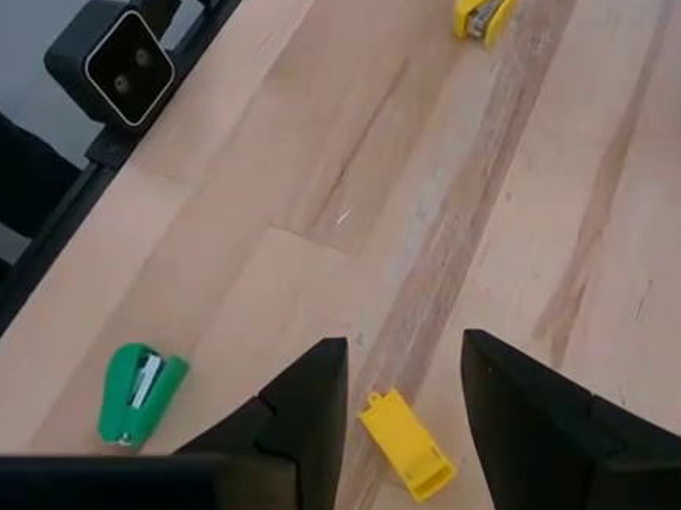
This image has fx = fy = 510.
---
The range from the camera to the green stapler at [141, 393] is 199 mm.
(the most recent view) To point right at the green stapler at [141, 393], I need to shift 95 mm to the left and 62 mm down.
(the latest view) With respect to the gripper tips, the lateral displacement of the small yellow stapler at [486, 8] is 58 mm to the right.
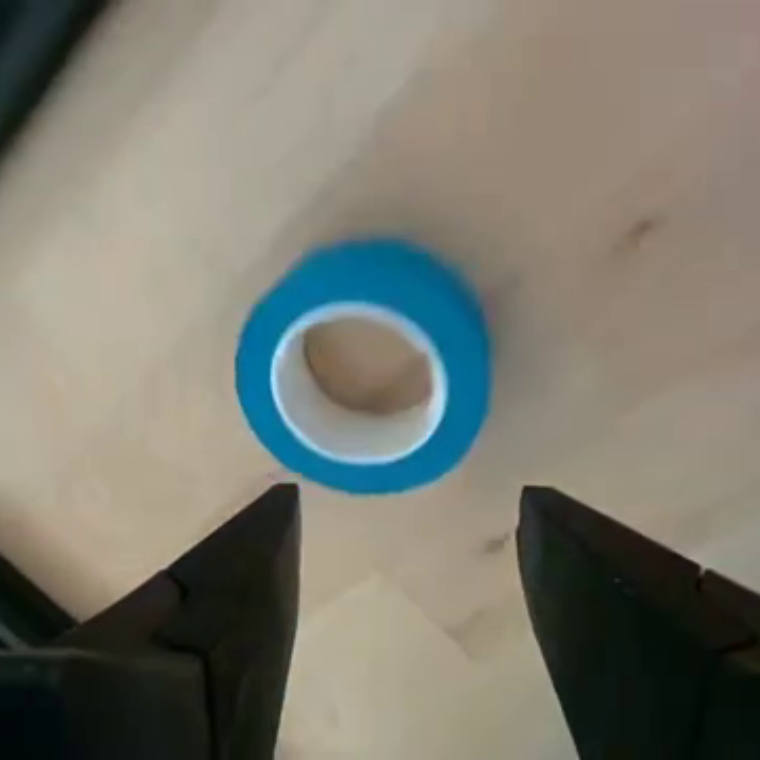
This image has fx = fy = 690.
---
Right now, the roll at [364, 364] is 82 mm from the gripper tips.
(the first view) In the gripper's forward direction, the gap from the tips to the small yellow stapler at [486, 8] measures 197 mm.
